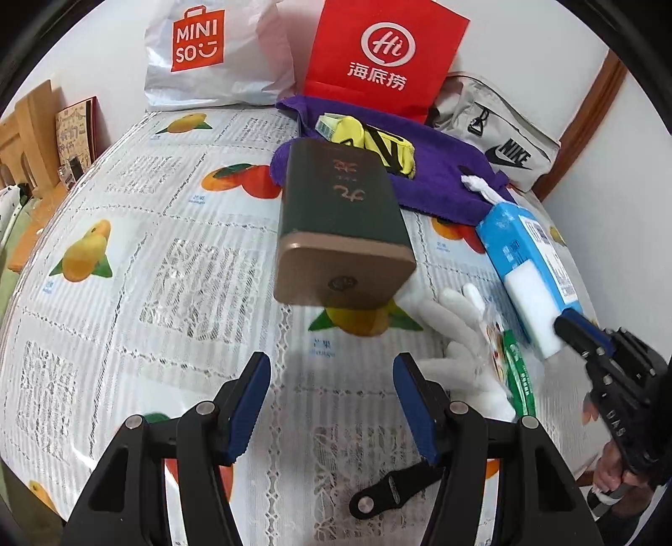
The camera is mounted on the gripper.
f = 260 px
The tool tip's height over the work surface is 0.031 meters.
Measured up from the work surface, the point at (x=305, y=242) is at 0.059 meters.
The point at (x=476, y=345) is 0.031 meters above the work surface.
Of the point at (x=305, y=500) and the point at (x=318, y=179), the point at (x=305, y=500) is lower.
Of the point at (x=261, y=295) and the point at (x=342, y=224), the point at (x=261, y=295) is lower.
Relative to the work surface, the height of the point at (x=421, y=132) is 0.027 meters.
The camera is 0.157 meters above the work surface.
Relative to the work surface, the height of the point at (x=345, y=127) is 0.048 meters.
